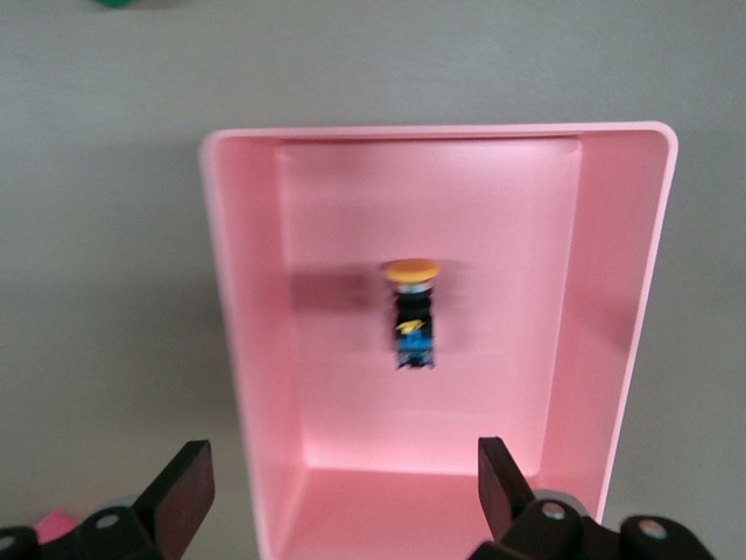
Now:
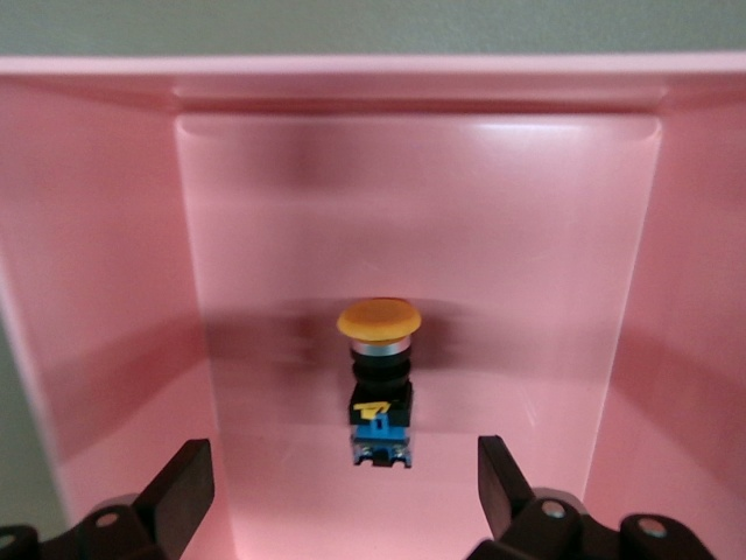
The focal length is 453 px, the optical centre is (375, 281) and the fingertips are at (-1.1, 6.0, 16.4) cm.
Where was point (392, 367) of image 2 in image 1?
[421, 300]
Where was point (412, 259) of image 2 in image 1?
[430, 233]
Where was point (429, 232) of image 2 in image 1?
[440, 215]
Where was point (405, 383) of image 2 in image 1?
[428, 313]
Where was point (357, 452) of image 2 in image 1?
[398, 359]
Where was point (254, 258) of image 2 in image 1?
[326, 233]
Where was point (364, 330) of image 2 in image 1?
[403, 276]
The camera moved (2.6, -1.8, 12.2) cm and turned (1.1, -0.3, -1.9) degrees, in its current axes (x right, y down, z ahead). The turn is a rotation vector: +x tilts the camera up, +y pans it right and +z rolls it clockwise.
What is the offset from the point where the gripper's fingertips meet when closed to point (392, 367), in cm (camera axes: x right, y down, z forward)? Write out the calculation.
Match in image 1: (421, 300)
Lens distortion: small
With the camera's turn undone = (421, 300) rotated by (-1.1, 0.3, 1.9) degrees = (423, 310)
Disparity in y = 310 - 367 = -57 px
Pixels from centre = 310 - 281 = 29 px
Depth = (focal length · move down - pixels from centre · move ahead) / disparity = (453 · (-1.8) - 29 · 12.2) / (-57) = (-815.4 - 353.8) / (-57) = -1169.2 / (-57) = 20.5 cm
Right of the camera = (x - centre x) · depth / focal length = (392 - 375) · 20.5 / 453 = 0.8 cm
Down from the camera = (y - centre y) · depth / focal length = (367 - 281) · 20.5 / 453 = 3.9 cm
From the fingertips = (right, down, depth) - fingertips = (0.8, 3.9, 20.5) - (-1.1, 6.0, 16.4) = (1.9, -2.1, 4.1) cm
Between the fingers? no
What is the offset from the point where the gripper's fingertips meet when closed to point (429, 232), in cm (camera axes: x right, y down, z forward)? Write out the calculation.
Match in image 1: (440, 215)
Lens distortion: small
With the camera's turn undone = (440, 215) rotated by (-1.1, 0.3, 1.9) degrees = (444, 226)
Disparity in x = 444 - 429 = 15 px
Pixels from centre = 444 - 375 = 69 px
Depth = (focal length · move right - pixels from centre · move ahead) / disparity = (453 · 2.6 - 69 · 12.2) / 15 = (1177.8 - 841.8) / 15 = 336 / 15 = 22.4 cm
Right of the camera = (x - centre x) · depth / focal length = (429 - 375) · 22.4 / 453 = 2.7 cm
Down from the camera = (y - centre y) · depth / focal length = (232 - 281) · 22.4 / 453 = -2.4 cm
From the fingertips = (right, down, depth) - fingertips = (2.7, -2.4, 22.4) - (-1.1, 6.0, 16.4) = (3.8, -8.4, 6.0) cm
Between the fingers? no
